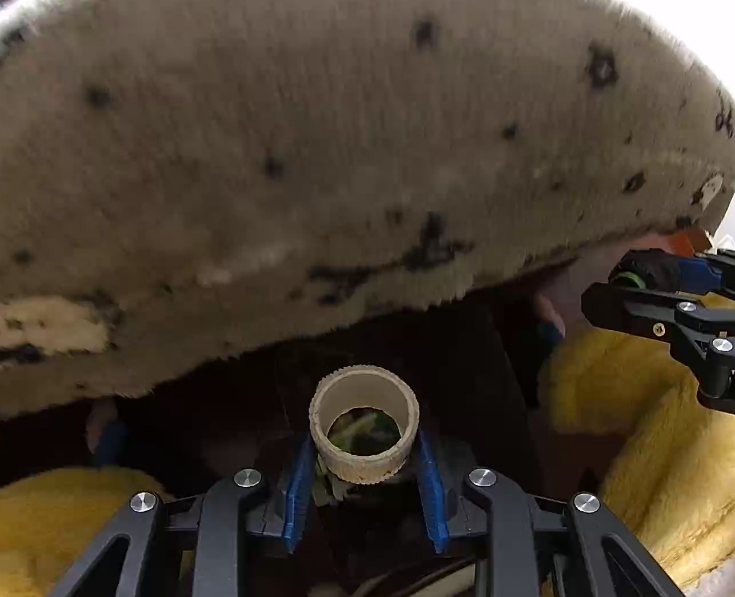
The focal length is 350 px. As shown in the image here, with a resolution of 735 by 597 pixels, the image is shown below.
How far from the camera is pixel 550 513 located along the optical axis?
6.3 cm

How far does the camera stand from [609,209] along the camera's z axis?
21.4 cm

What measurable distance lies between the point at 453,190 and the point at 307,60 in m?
0.084

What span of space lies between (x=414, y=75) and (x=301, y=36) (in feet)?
0.123

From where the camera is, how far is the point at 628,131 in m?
0.142

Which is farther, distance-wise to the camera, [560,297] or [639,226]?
[560,297]

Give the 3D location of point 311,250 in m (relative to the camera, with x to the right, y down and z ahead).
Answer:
(-0.023, -0.020, 0.145)

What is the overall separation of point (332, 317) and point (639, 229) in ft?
1.040

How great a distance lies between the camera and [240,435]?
42.6cm

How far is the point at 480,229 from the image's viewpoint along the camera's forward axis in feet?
0.577

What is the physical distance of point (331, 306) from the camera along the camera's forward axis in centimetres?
19.5

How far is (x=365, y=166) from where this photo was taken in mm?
117

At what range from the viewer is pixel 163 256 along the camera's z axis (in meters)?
0.111

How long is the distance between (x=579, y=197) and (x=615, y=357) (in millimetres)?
205

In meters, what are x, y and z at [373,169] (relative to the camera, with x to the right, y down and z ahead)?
(0.002, -0.046, 0.120)

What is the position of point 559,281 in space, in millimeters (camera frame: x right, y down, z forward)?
(322, -33, 528)

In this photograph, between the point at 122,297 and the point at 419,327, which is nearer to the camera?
the point at 122,297

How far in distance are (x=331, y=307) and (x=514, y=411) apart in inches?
7.02

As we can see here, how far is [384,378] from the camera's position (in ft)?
0.347

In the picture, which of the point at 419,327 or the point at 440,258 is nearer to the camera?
the point at 440,258

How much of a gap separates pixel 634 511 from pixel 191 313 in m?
0.325

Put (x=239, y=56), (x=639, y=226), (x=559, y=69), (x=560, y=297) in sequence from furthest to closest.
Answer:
(x=560, y=297) → (x=639, y=226) → (x=559, y=69) → (x=239, y=56)

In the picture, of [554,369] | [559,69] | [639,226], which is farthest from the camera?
[554,369]
